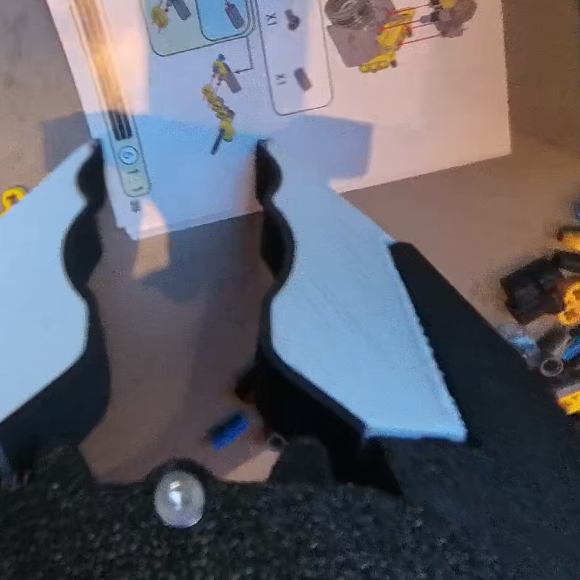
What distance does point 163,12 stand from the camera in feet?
0.40

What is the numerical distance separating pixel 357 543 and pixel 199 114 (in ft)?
0.39

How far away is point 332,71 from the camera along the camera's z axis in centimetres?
14.2

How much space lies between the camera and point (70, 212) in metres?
0.09

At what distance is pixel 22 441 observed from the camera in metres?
0.06

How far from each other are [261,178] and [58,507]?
0.318ft

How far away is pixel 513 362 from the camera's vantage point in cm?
8.4

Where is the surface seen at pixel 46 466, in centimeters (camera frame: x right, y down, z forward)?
(-3.0, 2.1, 5.8)

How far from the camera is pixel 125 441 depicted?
0.19 meters

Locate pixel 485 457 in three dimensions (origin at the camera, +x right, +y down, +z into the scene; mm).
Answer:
(23, 19, 72)

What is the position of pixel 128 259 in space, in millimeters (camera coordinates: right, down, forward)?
(-56, -11, 159)

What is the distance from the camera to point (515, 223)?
0.581ft

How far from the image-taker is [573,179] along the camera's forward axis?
17.3 centimetres

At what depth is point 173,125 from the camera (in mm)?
140
